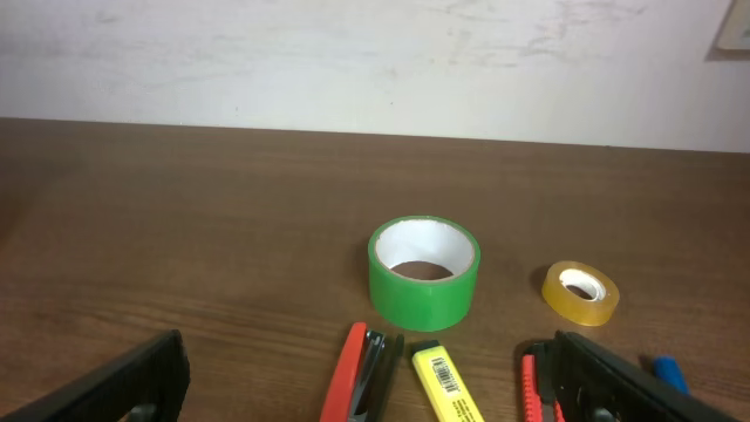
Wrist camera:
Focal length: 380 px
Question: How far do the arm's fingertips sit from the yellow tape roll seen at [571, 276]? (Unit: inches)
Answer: 11.3 in

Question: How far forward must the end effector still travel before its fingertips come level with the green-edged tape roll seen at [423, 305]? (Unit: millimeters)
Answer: 154 mm

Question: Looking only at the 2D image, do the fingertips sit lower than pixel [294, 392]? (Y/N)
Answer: N

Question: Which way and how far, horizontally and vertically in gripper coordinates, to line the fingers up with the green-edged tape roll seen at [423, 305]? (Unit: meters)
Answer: right: 0.037 m, then down: 0.109 m

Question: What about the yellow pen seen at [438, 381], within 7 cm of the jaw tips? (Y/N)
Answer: N

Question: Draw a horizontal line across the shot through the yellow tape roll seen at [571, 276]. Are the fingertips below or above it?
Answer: below

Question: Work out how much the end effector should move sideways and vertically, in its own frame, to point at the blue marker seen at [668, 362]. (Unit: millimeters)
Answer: right: 201 mm, then down: 130 mm

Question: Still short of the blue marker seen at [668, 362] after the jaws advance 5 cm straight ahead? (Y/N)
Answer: Y

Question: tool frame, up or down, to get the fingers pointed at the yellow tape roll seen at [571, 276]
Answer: down

